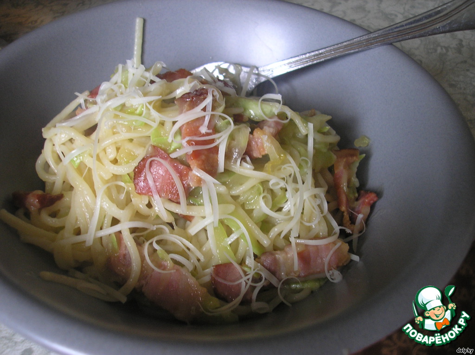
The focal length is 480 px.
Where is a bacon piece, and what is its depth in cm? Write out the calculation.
Position in the image: (162, 283)
Opposite edges: (115, 253), (201, 307)
Size in the image = √((201 - 115)² + (307 - 253)²) = 102 px
Actual size ≈ 4.6 cm
Distance from the camera = focal length × actual size / size in the image = 480 × 4.6 / 102 = 21.6 cm
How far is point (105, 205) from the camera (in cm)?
22.9
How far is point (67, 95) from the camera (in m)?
0.28
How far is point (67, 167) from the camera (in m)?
0.24
